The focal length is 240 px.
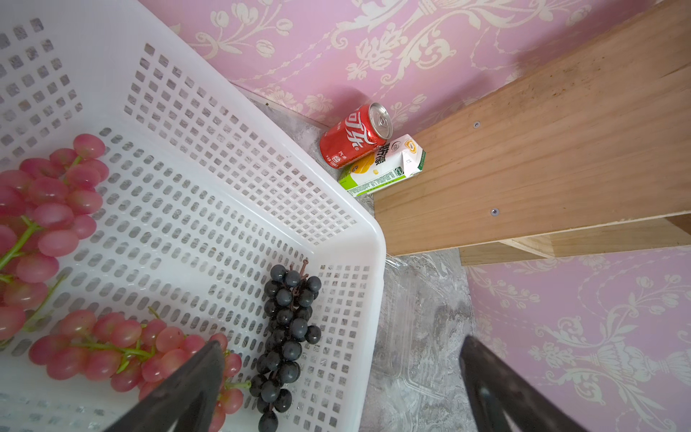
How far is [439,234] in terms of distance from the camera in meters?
0.379

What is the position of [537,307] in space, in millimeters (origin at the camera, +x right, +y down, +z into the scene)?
(532, 244, 660)

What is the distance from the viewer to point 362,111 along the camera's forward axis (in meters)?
0.349

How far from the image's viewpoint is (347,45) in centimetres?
31.4

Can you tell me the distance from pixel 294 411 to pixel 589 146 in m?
0.420

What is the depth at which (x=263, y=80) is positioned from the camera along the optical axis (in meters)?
0.355

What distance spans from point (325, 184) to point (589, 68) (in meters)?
0.329

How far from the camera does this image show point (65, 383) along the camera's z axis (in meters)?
0.178

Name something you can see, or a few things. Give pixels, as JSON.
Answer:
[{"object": "pink grapes", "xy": [48, 210]}]

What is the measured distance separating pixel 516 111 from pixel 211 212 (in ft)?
1.339

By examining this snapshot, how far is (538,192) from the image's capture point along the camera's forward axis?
0.971ft

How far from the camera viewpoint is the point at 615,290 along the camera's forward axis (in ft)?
1.850

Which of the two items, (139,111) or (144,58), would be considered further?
(139,111)

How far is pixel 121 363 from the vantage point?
17.9cm

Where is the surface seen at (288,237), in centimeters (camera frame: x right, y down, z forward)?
(-7.5, 3.2, 33.7)

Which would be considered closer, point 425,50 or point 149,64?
point 149,64

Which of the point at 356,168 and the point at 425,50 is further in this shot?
the point at 356,168

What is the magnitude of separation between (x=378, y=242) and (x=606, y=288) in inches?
25.64
